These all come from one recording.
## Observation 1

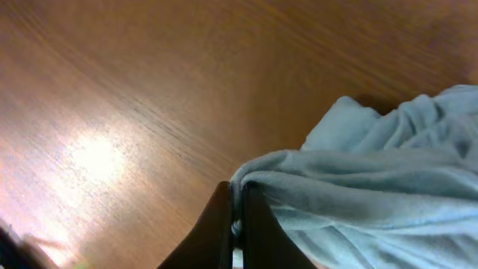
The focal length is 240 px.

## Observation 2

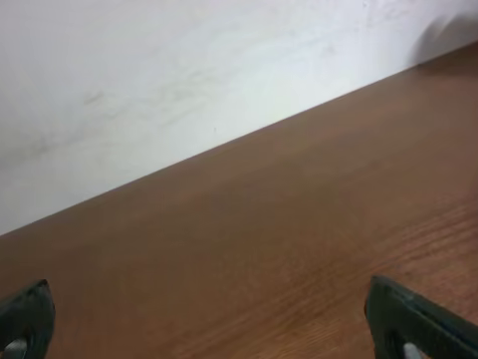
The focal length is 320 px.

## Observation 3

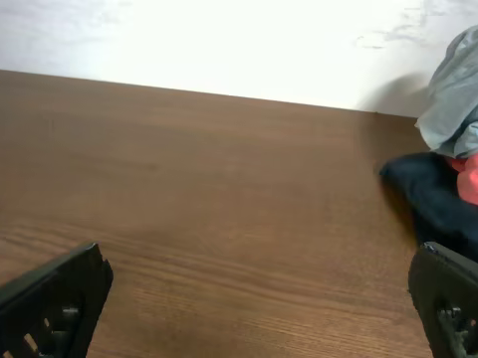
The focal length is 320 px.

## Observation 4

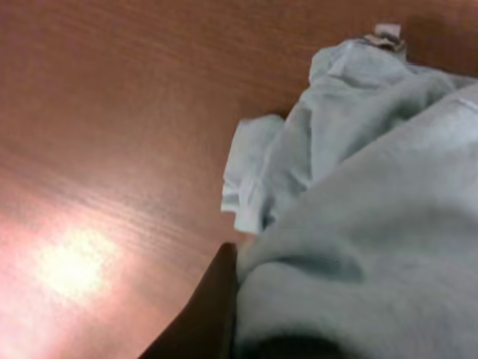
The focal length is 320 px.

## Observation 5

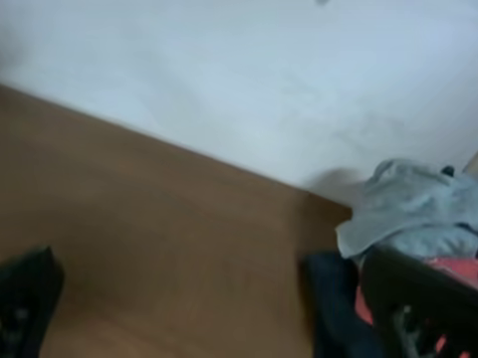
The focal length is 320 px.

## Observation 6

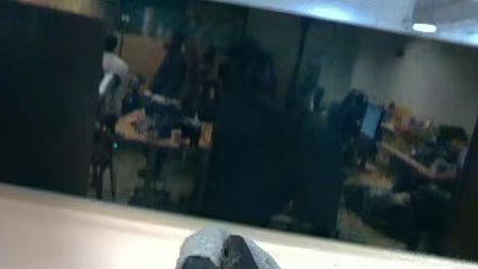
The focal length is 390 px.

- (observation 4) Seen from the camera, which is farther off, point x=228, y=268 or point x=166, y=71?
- Point x=166, y=71, by depth.
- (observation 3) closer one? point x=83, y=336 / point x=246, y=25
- Point x=83, y=336 is closer.
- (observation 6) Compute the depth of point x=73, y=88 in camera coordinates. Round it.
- Depth: 74 centimeters.
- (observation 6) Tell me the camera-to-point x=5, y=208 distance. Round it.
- Estimated at 74 centimeters.
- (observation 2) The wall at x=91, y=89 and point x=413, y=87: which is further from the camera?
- Point x=413, y=87, it's more distant.
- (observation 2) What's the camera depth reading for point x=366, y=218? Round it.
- Somewhere near 36 centimeters.
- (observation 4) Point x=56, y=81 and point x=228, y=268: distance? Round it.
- Estimated: 34 centimeters.
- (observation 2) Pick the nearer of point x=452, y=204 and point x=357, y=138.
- I'd say point x=452, y=204.
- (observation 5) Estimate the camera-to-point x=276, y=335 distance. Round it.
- The depth is 40 centimeters.
